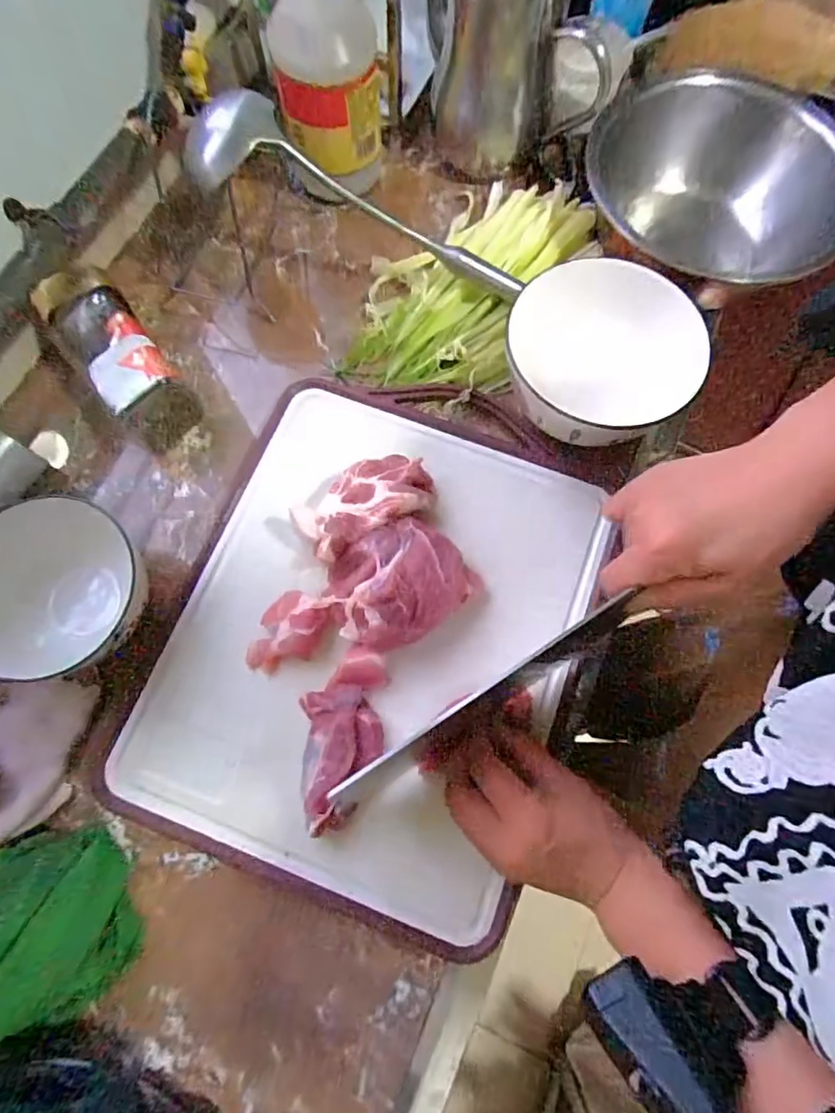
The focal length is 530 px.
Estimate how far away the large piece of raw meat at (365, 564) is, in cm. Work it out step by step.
Opposite edges: (246, 660), (436, 506)
Real size ≈ 18.0 cm
Apparent size = √((436 − 246)² + (660 − 506)²) = 245 px
Distance from the camera = focal length × real size ÷ apparent size = 530 × 18.0 ÷ 245 = 38.9 cm
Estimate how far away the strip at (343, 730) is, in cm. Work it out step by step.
Opposite edges: (347, 654), (338, 825)
Real size ≈ 11.7 cm
Apparent size = √((347 − 338)² + (825 − 654)²) = 171 px
Distance from the camera = focal length × real size ÷ apparent size = 530 × 11.7 ÷ 171 = 36.3 cm
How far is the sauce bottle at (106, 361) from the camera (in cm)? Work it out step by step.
Opposite edges: (52, 274), (176, 445)
Real size ≈ 17.4 cm
Apparent size = √((176 − 52)² + (445 − 274)²) = 211 px
Distance from the camera = focal length × real size ÷ apparent size = 530 × 17.4 ÷ 211 = 43.7 cm
